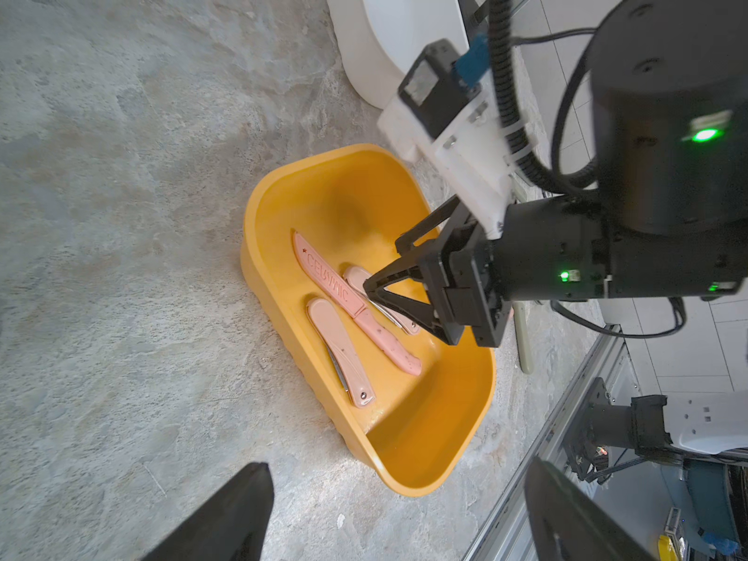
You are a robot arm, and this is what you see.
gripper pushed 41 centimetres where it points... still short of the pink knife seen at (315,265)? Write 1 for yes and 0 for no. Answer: 0
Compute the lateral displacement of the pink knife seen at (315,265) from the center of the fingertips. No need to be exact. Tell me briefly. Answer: Something like 7 centimetres to the left.
